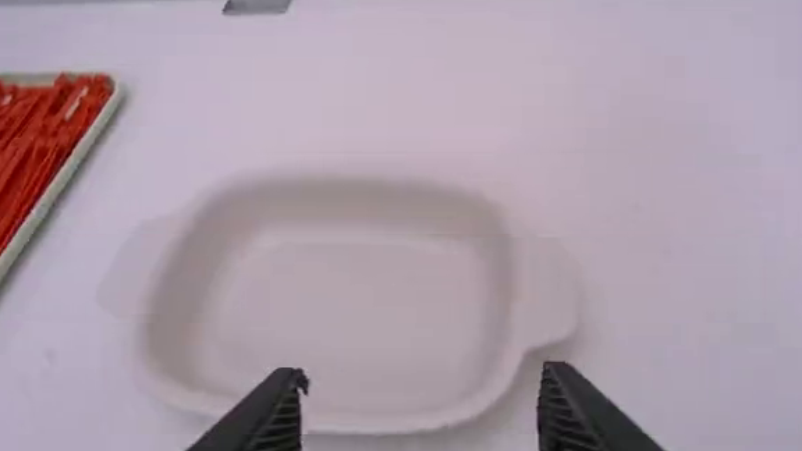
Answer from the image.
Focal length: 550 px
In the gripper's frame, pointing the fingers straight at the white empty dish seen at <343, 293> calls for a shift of 46 mm left and 113 mm down.
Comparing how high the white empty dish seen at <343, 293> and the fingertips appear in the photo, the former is higher.
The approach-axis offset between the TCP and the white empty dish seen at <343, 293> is 185 mm.
